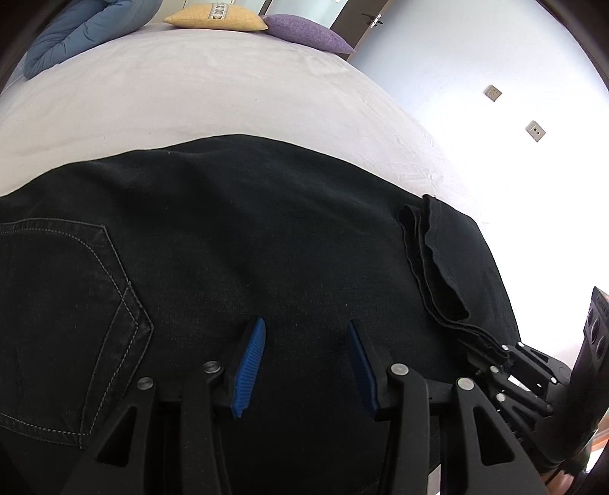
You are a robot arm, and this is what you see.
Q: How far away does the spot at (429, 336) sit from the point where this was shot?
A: 0.15 m
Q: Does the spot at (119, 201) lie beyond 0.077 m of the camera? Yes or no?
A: Yes
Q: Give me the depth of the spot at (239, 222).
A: 0.13 m
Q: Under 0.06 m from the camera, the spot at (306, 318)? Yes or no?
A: No
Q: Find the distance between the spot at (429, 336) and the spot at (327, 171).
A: 0.15 m
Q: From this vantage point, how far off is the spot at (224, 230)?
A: 0.13 m
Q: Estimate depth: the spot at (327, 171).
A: 0.18 m
